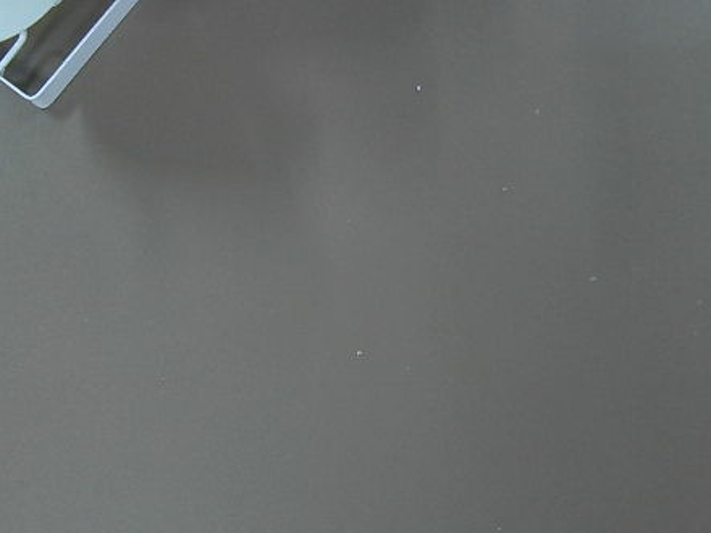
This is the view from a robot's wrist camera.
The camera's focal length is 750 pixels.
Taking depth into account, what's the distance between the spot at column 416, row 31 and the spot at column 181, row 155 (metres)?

0.13

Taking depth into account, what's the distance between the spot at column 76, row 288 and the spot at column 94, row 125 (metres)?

0.08

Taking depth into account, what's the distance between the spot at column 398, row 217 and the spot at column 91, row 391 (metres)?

0.17

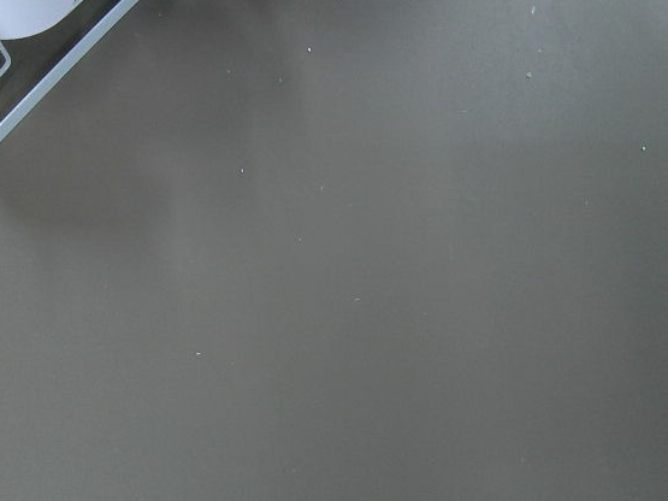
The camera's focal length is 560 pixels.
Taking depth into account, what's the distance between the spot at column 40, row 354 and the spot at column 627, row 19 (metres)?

0.54

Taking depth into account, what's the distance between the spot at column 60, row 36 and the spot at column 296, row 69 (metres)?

0.17

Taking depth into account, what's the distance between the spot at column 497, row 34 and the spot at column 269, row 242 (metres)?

0.26

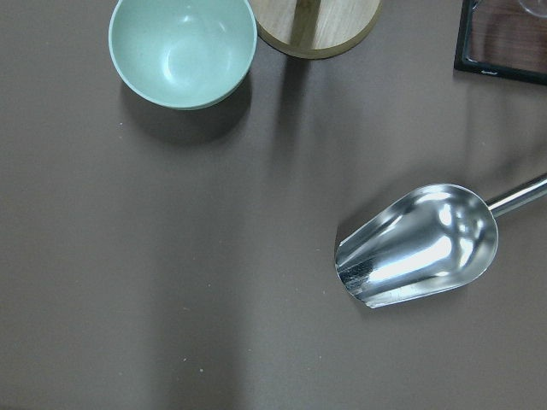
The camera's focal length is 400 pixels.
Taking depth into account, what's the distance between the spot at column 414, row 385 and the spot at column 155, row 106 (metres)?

0.38

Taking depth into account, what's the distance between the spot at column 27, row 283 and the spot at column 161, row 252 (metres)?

0.14

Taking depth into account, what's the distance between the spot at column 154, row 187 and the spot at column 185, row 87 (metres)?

0.11

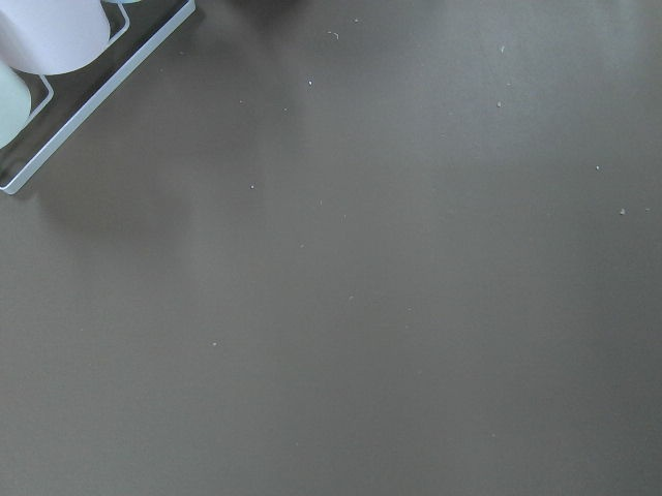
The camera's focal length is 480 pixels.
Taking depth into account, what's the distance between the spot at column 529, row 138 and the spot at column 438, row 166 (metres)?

0.10

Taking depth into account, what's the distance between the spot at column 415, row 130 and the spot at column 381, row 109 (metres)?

0.04

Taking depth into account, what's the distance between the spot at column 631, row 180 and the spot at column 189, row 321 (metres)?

0.43

